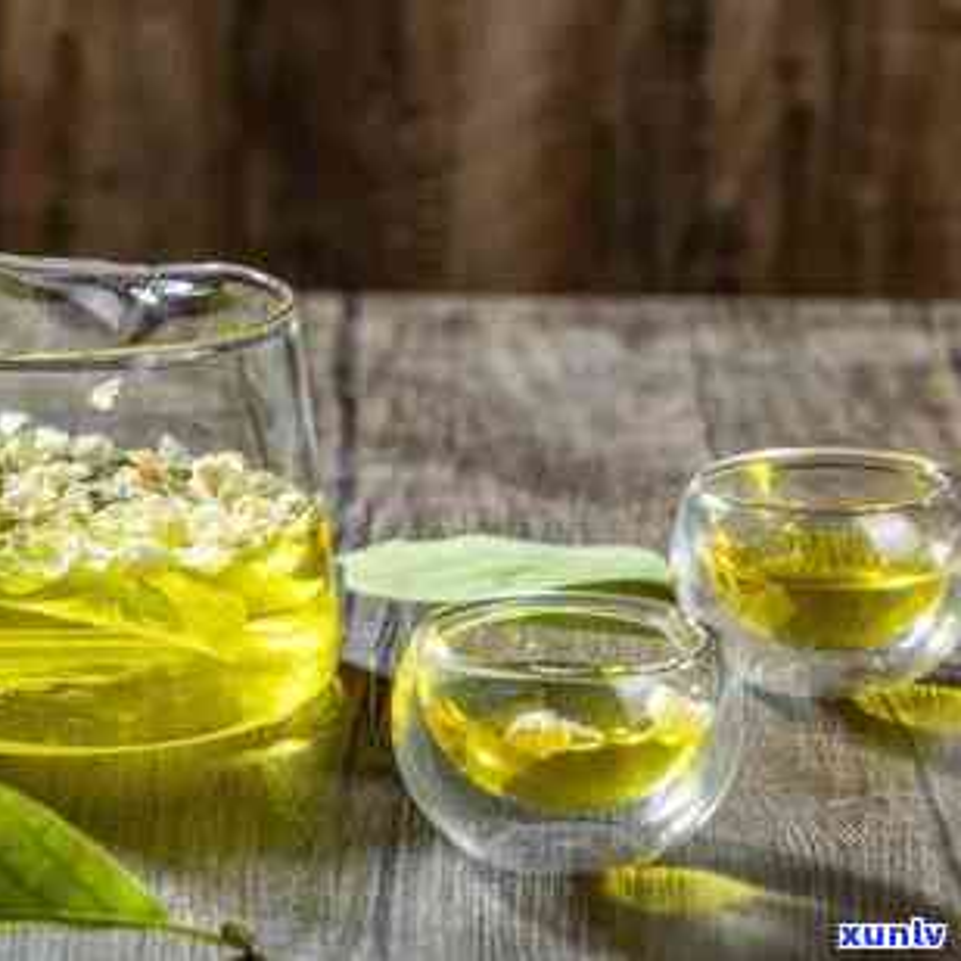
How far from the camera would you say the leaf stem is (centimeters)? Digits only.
77.6

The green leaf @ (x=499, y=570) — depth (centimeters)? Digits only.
95.4

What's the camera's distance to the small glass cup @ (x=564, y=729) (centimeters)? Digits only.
80.6

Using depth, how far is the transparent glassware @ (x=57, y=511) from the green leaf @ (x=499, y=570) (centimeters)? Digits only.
12.1

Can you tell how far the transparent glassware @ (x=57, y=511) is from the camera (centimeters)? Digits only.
87.3

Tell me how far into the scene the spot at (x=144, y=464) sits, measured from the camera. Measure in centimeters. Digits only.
89.3

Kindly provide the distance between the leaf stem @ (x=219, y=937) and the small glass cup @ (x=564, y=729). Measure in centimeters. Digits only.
7.6

